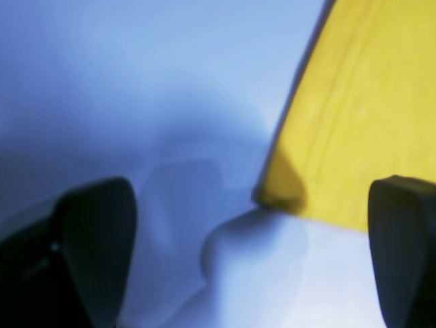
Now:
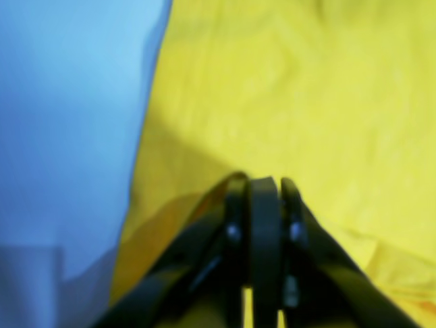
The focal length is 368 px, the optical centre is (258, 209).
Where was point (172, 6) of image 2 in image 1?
out of view
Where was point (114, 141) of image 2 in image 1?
out of view
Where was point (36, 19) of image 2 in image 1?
out of view
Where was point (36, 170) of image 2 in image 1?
out of view
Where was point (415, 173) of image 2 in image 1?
out of view
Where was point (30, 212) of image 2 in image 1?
out of view
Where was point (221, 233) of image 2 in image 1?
on the gripper
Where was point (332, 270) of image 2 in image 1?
on the gripper
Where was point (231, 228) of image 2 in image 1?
on the gripper
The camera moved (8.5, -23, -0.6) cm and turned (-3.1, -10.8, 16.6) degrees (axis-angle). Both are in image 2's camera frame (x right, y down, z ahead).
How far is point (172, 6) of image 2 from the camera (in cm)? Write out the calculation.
In image 1: out of view, so can't triangulate
Depth ~ 16.6 cm
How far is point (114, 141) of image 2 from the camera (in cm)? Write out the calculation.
In image 1: out of view, so can't triangulate
Depth ~ 16.0 cm
